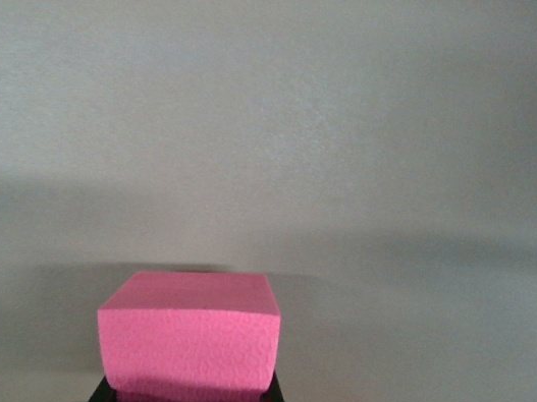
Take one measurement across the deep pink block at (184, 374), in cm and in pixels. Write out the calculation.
Physical size ≈ 5.5 cm
Opposite edges: (106, 372), (270, 378)
Apparent size = sqrt((270 - 106)^2 + (378 - 372)^2) = 164 px
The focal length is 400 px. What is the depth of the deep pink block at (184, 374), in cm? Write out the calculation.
Distance from the camera = focal length * physical size / apparent size = 400 * 5.5 / 164 = 13.4 cm
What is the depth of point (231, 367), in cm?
13.0
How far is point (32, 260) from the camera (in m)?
0.214
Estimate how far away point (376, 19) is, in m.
0.201
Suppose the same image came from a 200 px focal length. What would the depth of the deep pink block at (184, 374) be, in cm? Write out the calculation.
Distance from the camera = focal length * physical size / apparent size = 200 * 5.5 / 164 = 6.7 cm
